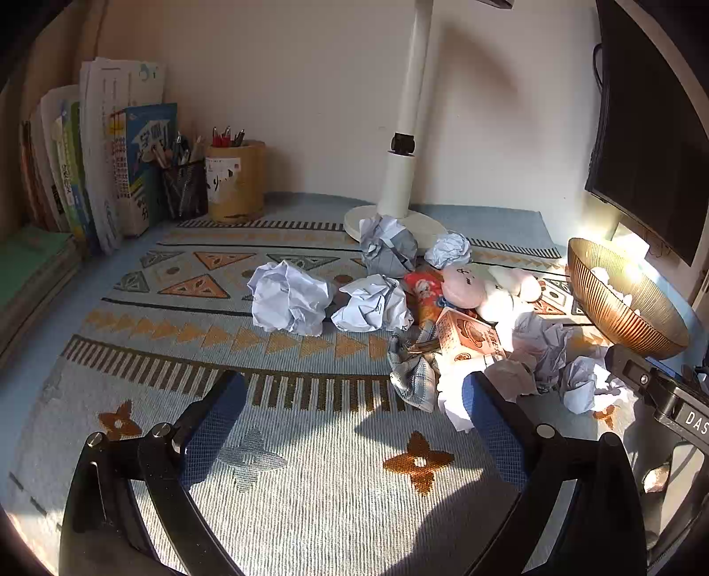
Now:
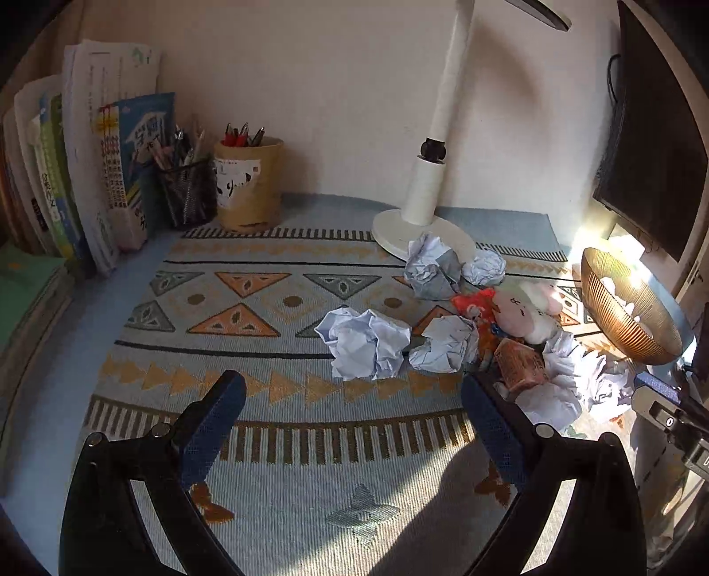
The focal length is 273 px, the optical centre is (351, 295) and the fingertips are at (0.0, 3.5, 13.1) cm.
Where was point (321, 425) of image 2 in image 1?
[238, 369]
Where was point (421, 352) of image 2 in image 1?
[341, 309]
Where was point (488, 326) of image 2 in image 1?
[434, 298]
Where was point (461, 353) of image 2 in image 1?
[378, 309]
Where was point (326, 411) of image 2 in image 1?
[246, 358]
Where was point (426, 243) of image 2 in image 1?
[382, 224]
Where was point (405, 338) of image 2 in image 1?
[322, 292]
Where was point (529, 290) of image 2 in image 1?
[500, 274]
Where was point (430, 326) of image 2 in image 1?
[350, 284]
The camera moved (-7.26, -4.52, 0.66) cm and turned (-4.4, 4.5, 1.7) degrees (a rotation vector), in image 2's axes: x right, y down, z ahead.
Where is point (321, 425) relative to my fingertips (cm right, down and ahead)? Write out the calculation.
In image 1: (238, 369)
Lens distortion: too large to triangulate
Depth: about 16.6 cm
Right of the camera: about -2.0 cm
Down from the camera: about 8.6 cm
From the fingertips = (right, down, depth) - fingertips = (-2.0, 8.6, 16.6) - (0.0, 3.5, 13.1) = (-2.0, 5.1, 3.5) cm
Would closing now pinch that exact spot? no
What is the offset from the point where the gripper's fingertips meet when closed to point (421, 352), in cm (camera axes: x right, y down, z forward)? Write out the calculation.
In image 1: (341, 309)
Lens distortion: small
With the camera's turn undone = (341, 309) rotated by (4.4, -4.5, -1.7) degrees = (320, 289)
Disparity in x = 320 - 421 = -101 px
Pixels from centre = 320 - 351 = -31 px
Depth = (focal length * move right - pixels from centre * move ahead) / disparity = (273 * (-7.26) - (-31) * 0.66) / (-101) = (-1981.98 - (-20.46)) / (-101) = -1961.52 / (-101) = 19.4 cm
Right of the camera: about 5.1 cm
Down from the camera: about 4.2 cm
From the fingertips = (right, down, depth) - fingertips = (5.1, 4.2, 19.4) - (0.0, 3.5, 13.1) = (5.1, 0.7, 6.3) cm
Would closing now pinch that exact spot? no
